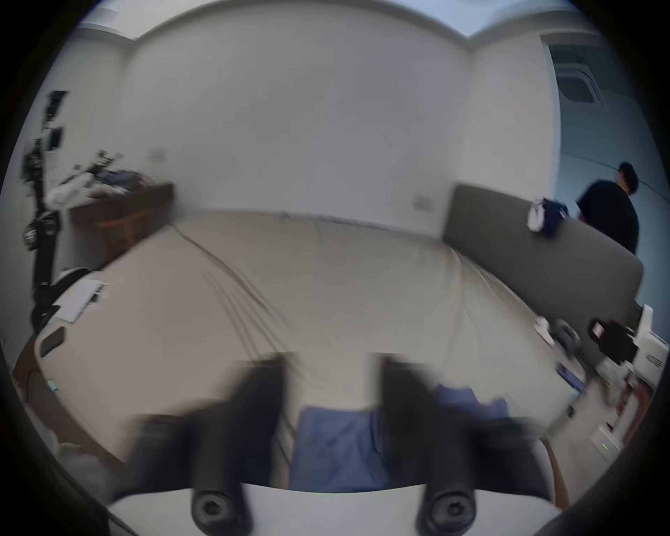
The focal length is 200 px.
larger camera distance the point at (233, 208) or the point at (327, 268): point at (233, 208)
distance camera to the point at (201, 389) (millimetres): 264
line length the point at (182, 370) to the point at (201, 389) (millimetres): 65
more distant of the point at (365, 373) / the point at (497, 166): point at (497, 166)
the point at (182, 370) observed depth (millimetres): 282
